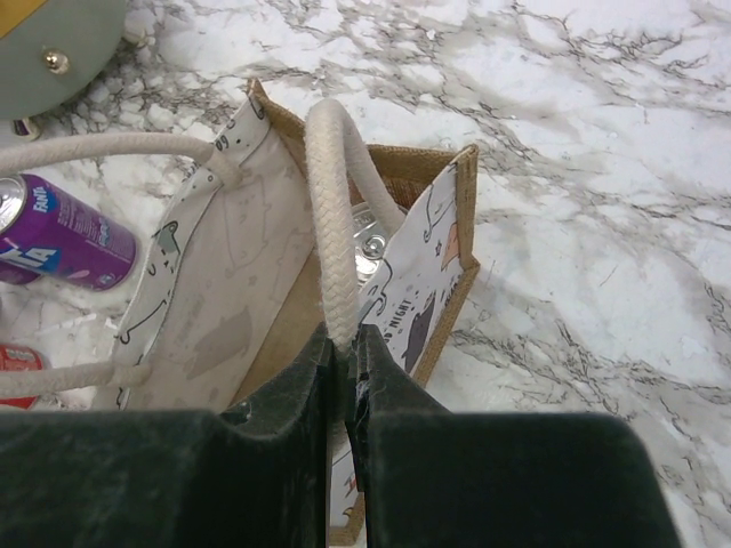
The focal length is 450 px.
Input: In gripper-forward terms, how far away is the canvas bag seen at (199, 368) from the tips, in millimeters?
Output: About 57 millimeters
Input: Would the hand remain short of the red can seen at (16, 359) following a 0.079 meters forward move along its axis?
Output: Yes
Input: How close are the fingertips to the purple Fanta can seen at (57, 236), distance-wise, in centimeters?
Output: About 28.4 centimeters
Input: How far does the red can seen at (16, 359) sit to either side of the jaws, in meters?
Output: 0.278 meters left
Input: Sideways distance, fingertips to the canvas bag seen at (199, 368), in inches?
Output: 3.9 inches left
